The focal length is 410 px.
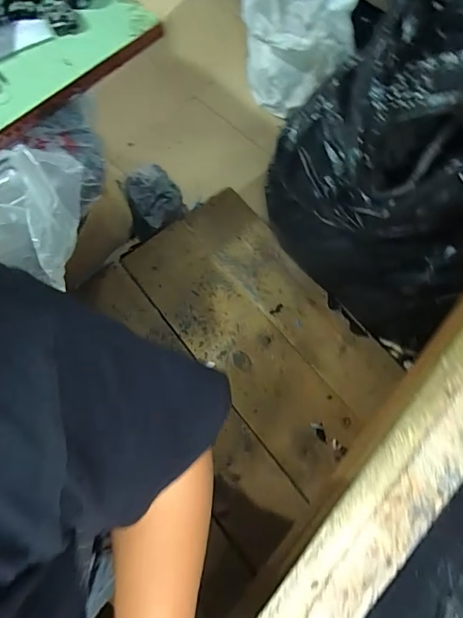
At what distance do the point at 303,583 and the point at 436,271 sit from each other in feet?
2.58

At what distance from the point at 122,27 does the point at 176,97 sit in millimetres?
679

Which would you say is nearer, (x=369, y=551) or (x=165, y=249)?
(x=369, y=551)

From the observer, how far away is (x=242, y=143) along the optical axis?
164.3cm

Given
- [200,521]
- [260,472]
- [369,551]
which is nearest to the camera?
[200,521]

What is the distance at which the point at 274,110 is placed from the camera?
168.4cm

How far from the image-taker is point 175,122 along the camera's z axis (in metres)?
1.60

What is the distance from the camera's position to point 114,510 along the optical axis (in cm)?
25.4

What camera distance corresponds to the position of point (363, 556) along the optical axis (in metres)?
0.45

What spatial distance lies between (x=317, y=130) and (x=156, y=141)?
1.01 metres

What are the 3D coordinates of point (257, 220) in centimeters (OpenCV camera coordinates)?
(9.1, -32.6, 147.1)

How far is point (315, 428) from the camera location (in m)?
1.33

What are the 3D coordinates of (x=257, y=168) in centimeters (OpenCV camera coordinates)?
(10.5, -59.4, 168.3)

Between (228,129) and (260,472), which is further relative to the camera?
(228,129)

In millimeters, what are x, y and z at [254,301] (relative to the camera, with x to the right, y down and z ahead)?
(77, -30, 1427)

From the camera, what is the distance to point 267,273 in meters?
1.46

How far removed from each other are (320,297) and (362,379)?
11.99 inches

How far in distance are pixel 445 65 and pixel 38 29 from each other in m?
0.88

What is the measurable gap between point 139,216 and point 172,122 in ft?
1.48

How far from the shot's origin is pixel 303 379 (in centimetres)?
137.2

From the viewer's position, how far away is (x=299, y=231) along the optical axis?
1264 millimetres

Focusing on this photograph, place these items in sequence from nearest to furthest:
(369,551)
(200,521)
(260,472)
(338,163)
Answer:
(200,521), (369,551), (338,163), (260,472)
